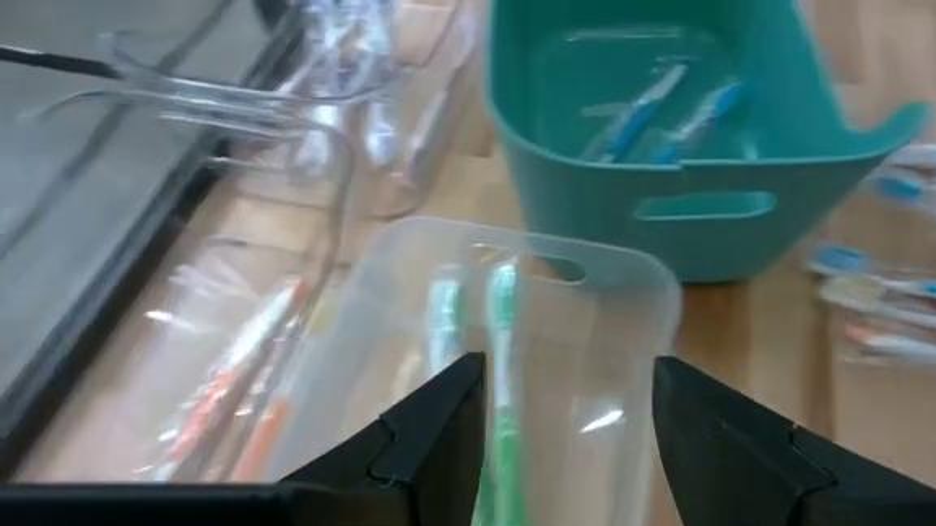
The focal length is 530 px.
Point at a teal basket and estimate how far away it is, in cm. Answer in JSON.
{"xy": [712, 211], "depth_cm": 24.3}
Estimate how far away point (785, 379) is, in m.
0.29
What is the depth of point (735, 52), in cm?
39.5
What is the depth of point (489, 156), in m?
0.37
